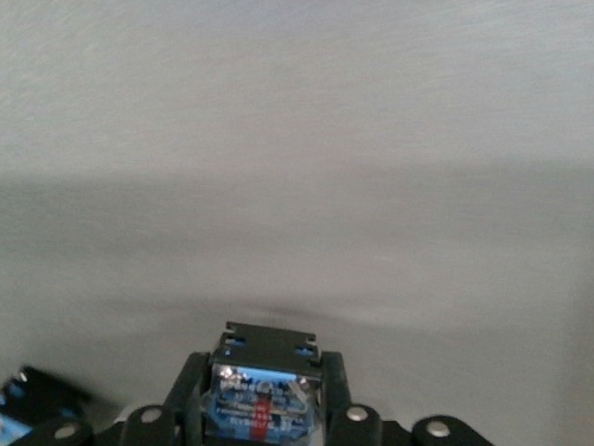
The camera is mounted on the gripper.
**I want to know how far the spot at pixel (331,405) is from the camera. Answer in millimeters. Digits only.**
125

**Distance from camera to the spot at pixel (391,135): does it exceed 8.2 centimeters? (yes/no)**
yes

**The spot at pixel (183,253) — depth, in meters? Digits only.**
0.179

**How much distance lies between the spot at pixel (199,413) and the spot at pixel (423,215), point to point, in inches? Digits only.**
4.2

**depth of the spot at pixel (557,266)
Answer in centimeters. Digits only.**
18.5

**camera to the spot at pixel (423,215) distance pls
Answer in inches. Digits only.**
7.0

